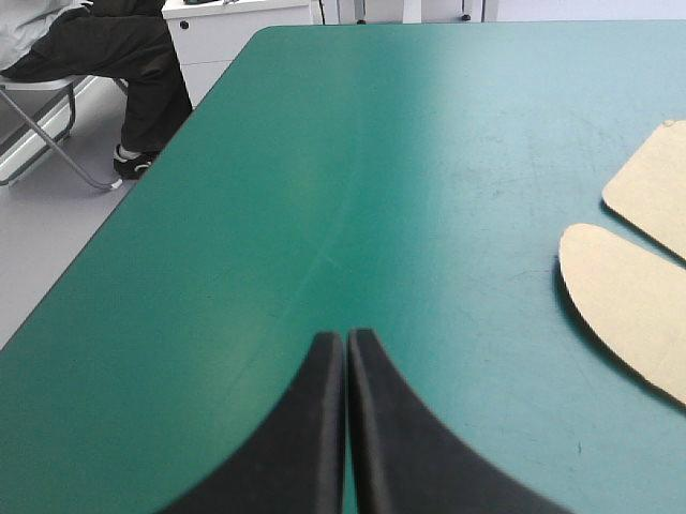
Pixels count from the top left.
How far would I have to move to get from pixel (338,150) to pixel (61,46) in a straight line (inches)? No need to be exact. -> 54 in.
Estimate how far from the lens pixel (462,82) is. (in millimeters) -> 559 mm.
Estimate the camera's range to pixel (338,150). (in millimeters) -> 480 mm.
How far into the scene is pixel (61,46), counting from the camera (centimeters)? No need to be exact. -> 151 cm.
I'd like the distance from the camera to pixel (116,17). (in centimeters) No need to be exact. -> 154 cm.
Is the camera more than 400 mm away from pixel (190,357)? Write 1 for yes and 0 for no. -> 0
